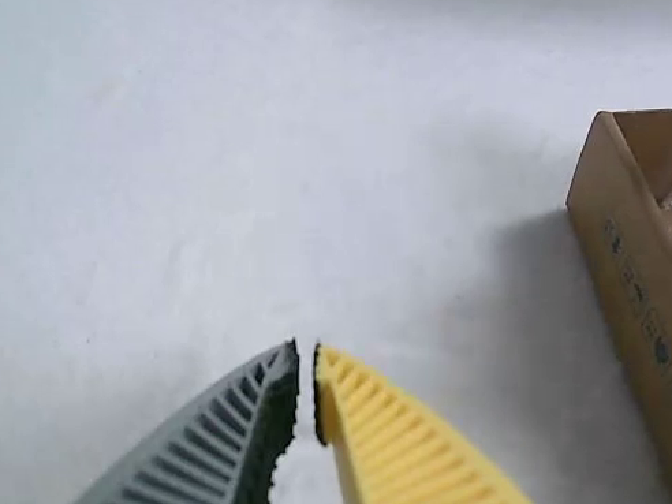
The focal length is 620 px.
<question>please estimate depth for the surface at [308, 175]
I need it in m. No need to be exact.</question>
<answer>About 0.31 m.</answer>
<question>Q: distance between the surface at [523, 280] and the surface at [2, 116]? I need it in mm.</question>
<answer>Around 292 mm.</answer>
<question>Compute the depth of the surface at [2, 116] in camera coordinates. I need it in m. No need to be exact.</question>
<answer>It's roughly 0.34 m from the lens.</answer>
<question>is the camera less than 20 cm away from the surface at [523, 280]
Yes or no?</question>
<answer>No</answer>
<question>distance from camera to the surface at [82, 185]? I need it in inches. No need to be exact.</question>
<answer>About 12 in from the camera.</answer>
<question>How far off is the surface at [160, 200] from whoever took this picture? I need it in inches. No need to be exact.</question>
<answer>That's 12 in.</answer>
